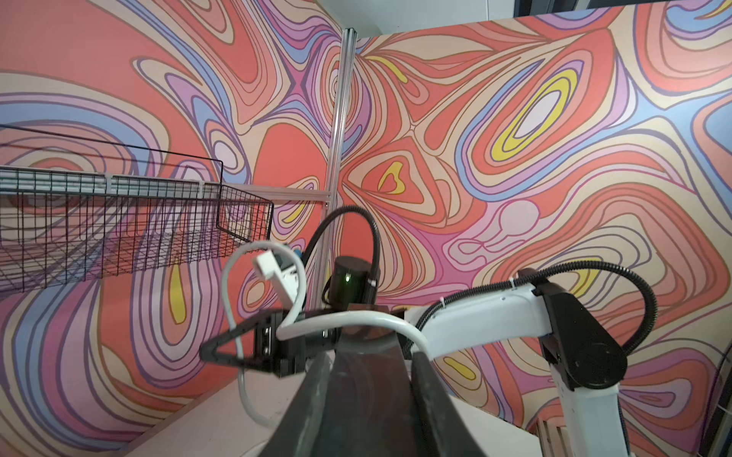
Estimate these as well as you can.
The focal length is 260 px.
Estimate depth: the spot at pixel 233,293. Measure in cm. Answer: 65.3 cm.
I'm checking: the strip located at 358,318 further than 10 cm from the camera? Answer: Yes.
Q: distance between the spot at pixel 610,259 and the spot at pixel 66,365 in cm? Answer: 105.7 cm.
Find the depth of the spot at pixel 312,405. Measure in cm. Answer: 7.0 cm.
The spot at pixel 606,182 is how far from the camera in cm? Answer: 58.1 cm.
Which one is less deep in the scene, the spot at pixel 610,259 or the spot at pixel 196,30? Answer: The spot at pixel 196,30.
